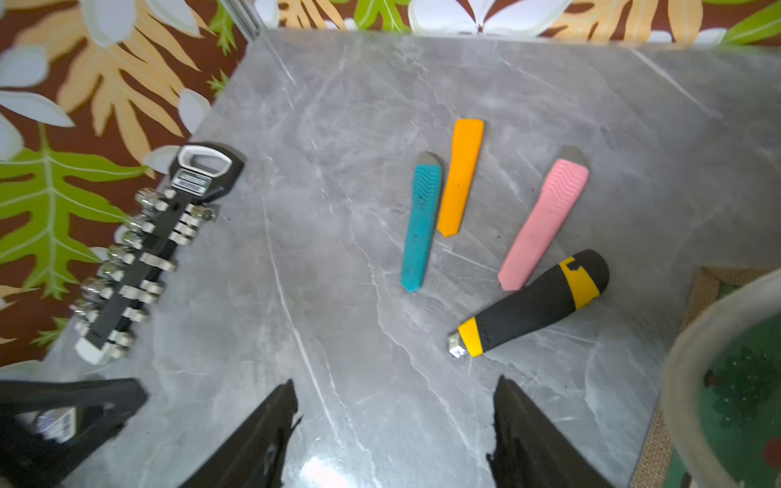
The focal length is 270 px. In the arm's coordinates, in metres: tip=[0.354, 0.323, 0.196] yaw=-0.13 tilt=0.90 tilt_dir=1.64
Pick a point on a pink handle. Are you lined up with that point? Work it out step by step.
Pink handle: at (568, 177)
Where the gripper would land if lowered vertically: (438, 382)
Gap right in the image: about 0.144 m
Gap up in the image: about 0.178 m
Image right, in the arm's axes = (cos(yaw), sin(yaw)) = (cos(-0.13), sin(-0.13)) = (0.992, -0.130)
Image up, in the arm's axes = (-sin(yaw), cos(yaw)) = (0.130, 0.992)
Move = gap right * image right + gap up * image up = 0.144 * (0.992, -0.130) + 0.178 * (0.130, 0.992) = (0.166, 0.158) m
Target = tip + move = (0.354, 0.323) + (0.166, 0.158) = (0.520, 0.481) m
Distance to move = sqrt(0.166^2 + 0.158^2) = 0.229 m
Lined up (within 0.02 m)? 0.229 >= 0.02, so no
